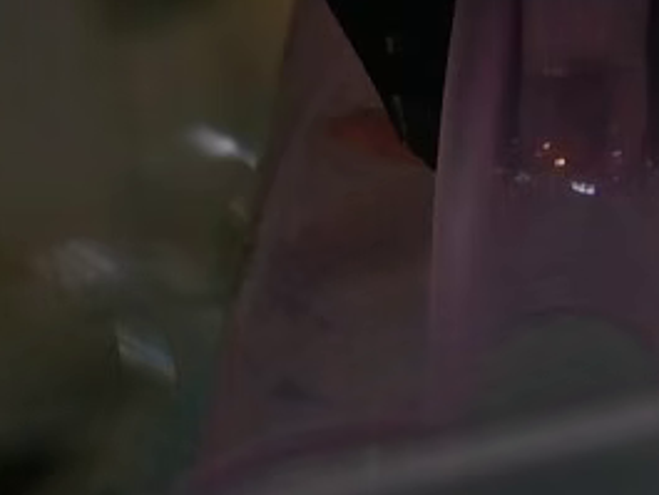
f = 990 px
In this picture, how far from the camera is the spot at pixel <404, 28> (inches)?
About 3.1 inches

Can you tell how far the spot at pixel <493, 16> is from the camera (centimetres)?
About 7.8 centimetres

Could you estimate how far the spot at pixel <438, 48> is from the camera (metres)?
About 0.077 metres

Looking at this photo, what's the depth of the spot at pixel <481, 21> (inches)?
About 3.1 inches

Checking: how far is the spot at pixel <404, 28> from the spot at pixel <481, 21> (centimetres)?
About 0.6 centimetres

